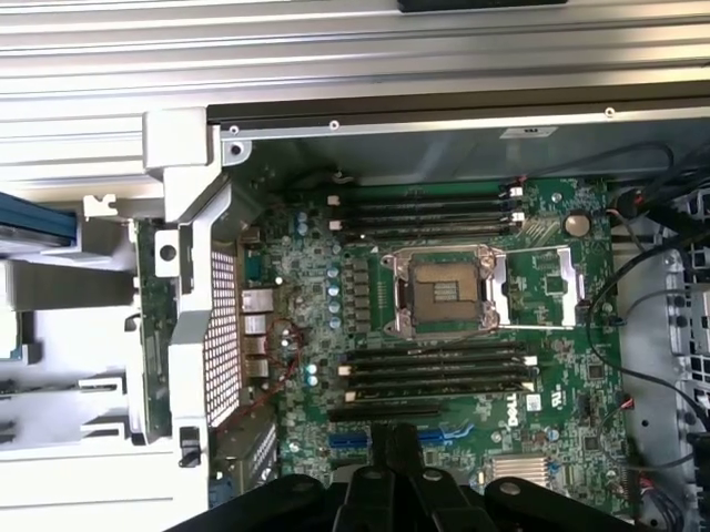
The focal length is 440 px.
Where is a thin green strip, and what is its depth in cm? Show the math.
Pixel: (153, 333)
Opposite edges: (153, 219), (164, 436)
Apparent size = sqrt((164 - 153)^2 + (436 - 219)^2) = 217 px
Real size ≈ 15.9 cm
Distance = focal length * real size / apparent size = 440 * 15.9 / 217 = 32.2 cm
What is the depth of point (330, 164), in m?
0.295
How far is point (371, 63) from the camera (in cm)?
39.2
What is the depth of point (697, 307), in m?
0.284
